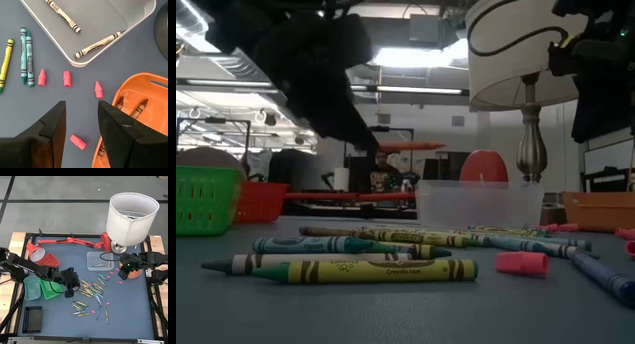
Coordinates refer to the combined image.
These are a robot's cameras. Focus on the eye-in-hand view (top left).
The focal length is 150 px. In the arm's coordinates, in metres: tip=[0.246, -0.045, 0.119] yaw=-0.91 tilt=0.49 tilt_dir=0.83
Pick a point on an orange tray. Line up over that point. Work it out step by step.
Orange tray: at (162, 109)
Spot straight below the gripper: (82, 104)
Offset right in the image ~ 0.116 m
Offset up in the image ~ -0.007 m
Image right, in the arm's axes = (cos(yaw), sin(yaw)) = (cos(-0.91), sin(-0.91)) = (0.614, -0.790)
Image up, in the arm's axes = (-sin(yaw), cos(yaw)) = (0.790, 0.614)
Move = offset right * image right + offset up * image up = 0.116 * (0.614, -0.790) + (-0.007) * (0.790, 0.614) = (0.066, -0.096) m
New position = tip + move = (0.246, -0.045) + (0.066, -0.096) = (0.312, -0.141) m
Distance to move = sqrt(0.066**2 + (-0.096)**2) = 0.116 m
Lined up already (within 0.02 m)? 0.116 >= 0.02, so no
